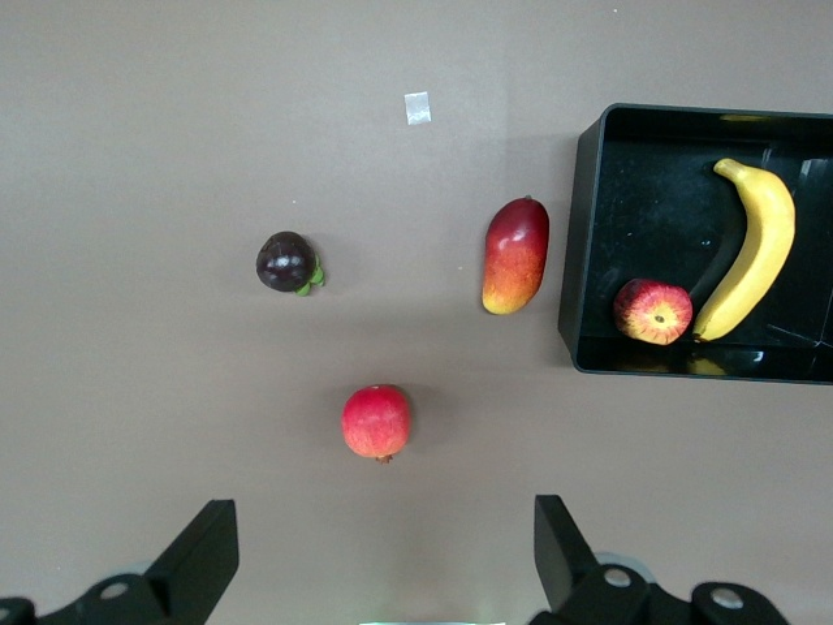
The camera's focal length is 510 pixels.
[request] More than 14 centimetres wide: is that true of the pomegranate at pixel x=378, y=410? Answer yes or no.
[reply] No
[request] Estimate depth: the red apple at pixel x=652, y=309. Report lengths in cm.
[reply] 50.2 centimetres, roughly.
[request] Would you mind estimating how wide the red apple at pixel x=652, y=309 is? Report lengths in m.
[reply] My estimate is 0.073 metres.
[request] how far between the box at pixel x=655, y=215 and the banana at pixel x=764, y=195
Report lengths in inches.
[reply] Estimated: 4.0 inches.
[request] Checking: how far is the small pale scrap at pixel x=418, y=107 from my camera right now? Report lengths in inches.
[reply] The depth is 20.4 inches.
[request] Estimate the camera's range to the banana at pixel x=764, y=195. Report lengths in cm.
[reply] Roughly 50.6 centimetres.
